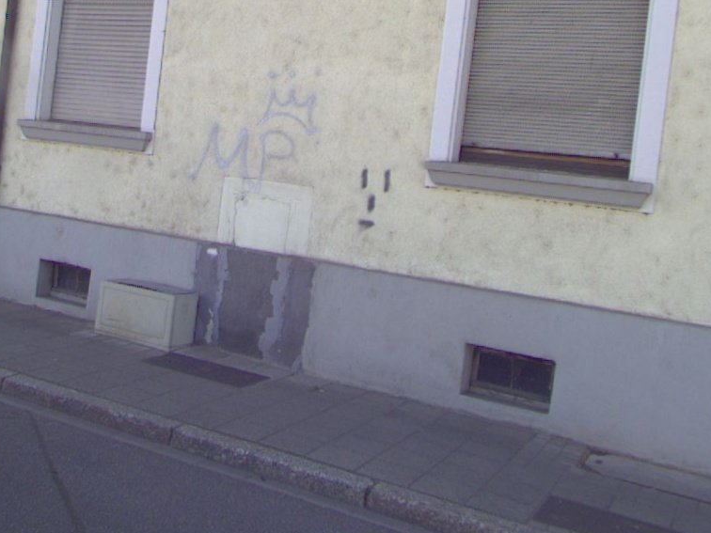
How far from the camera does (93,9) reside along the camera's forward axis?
8.30 metres

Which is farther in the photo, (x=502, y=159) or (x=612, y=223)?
(x=502, y=159)

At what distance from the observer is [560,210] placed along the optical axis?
666cm

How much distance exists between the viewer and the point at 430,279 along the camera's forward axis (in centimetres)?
699

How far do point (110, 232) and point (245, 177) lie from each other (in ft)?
4.64

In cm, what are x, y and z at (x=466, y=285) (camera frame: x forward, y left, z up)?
(690, -77, -12)

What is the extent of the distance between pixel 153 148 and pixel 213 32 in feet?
3.62

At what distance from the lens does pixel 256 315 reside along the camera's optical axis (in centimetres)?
746

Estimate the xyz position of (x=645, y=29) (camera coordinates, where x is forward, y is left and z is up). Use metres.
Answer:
(6.56, -1.93, 1.55)

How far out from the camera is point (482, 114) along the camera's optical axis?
23.1 feet

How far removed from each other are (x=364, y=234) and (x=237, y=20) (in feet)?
6.71

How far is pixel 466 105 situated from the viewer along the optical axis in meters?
6.99

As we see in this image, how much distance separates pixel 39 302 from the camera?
8315 millimetres

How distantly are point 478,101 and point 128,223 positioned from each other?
124 inches

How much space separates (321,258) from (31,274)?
292cm

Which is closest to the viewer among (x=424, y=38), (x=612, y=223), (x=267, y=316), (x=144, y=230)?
(x=612, y=223)

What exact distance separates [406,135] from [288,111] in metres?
1.01

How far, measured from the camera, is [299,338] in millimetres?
7322

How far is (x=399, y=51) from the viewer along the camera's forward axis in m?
7.03

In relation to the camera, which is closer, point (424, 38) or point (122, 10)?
point (424, 38)

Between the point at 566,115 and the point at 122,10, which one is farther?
the point at 122,10

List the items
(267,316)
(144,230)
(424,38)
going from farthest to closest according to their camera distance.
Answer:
(144,230) → (267,316) → (424,38)

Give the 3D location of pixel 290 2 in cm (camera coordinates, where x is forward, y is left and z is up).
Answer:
(736, 53, 205)
